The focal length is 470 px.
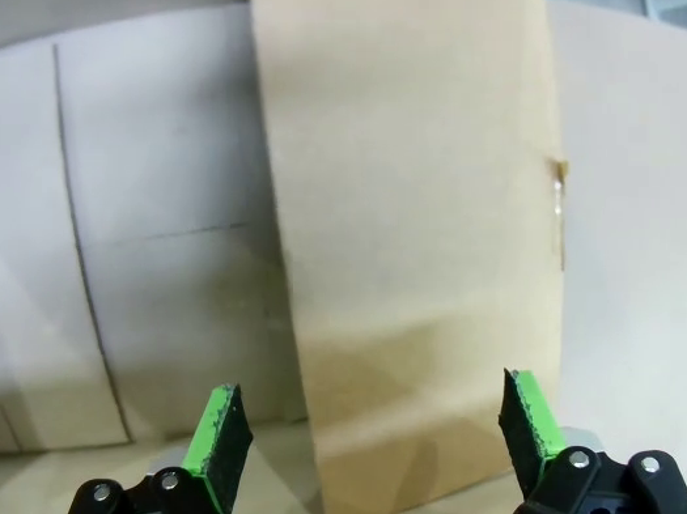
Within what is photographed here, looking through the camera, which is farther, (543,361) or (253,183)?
(253,183)

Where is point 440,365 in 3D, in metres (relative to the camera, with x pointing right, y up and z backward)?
(0.038, -0.043, -0.182)

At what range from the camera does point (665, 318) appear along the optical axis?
1.188 ft

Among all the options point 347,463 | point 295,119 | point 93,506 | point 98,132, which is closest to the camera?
point 93,506

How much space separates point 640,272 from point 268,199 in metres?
0.302

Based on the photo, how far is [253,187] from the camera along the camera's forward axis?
252 mm

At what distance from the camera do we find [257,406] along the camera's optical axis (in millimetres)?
273

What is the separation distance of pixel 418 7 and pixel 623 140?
0.822 ft

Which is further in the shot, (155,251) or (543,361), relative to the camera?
(155,251)

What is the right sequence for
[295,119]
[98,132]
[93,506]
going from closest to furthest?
[93,506] < [295,119] < [98,132]

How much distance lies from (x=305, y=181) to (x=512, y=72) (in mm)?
90

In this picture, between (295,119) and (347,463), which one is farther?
(347,463)

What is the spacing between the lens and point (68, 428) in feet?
0.808

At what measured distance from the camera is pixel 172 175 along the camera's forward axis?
0.239m

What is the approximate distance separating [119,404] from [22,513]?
9.1cm

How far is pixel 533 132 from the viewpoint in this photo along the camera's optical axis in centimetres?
17.4

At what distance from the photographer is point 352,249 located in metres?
0.164

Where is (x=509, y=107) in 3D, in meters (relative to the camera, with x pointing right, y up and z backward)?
(0.063, 0.057, -0.169)

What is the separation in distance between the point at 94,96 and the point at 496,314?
0.224 m

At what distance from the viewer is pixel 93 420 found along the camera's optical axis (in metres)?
0.249

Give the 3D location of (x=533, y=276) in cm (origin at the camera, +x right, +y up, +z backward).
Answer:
(7.9, -0.8, -18.7)

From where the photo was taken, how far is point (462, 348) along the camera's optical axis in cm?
18.3

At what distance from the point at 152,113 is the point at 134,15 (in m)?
0.056
